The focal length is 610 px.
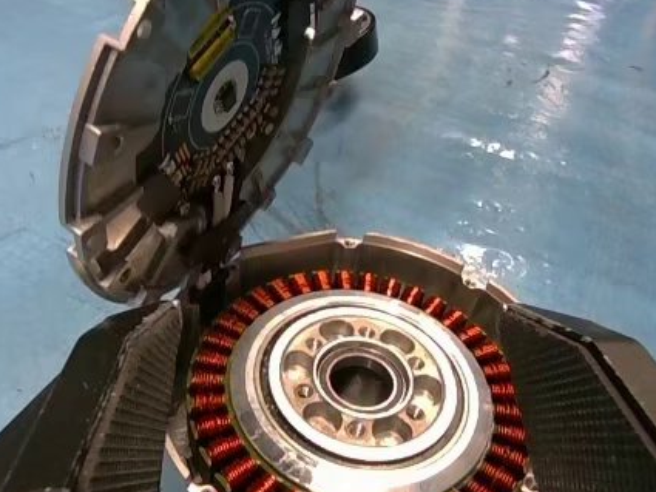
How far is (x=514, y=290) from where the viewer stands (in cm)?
20.6

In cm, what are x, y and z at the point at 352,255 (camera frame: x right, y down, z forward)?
(0.7, 0.3, 16.4)

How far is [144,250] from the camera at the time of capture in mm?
112

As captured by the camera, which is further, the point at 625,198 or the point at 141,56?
the point at 625,198

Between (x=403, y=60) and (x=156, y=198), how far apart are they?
27.1 centimetres

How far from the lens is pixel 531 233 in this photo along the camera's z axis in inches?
9.27

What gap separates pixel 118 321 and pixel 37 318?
9.3 centimetres

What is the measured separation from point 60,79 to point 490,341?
0.23m

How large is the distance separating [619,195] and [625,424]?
222 millimetres

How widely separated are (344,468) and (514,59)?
32.4cm

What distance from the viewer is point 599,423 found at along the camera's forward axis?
76mm

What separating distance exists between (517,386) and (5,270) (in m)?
0.15

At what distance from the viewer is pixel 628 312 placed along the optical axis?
207mm

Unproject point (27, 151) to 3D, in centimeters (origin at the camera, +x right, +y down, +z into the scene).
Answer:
(-11.6, -3.6, 22.9)

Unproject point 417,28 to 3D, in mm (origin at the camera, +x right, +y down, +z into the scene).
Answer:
(57, -139, 398)

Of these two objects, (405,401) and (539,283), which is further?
(539,283)

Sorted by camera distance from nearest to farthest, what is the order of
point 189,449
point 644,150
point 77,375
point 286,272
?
1. point 77,375
2. point 189,449
3. point 286,272
4. point 644,150

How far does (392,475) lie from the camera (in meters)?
0.12

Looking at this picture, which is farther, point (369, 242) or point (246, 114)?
point (369, 242)

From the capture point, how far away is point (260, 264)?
6.16 inches

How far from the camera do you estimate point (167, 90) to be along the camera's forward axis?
0.328 feet

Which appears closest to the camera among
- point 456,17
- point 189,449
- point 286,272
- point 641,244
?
point 189,449

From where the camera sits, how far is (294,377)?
0.13 meters
